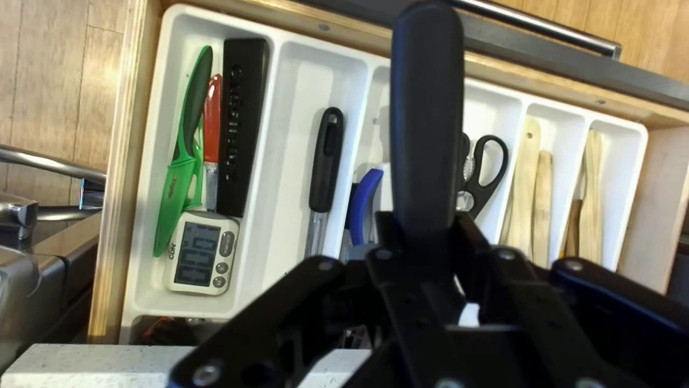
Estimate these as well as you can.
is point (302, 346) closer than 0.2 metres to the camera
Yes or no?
Yes.
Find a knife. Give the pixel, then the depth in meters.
(427, 108), 0.14 metres
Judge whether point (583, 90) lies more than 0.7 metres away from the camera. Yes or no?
No.
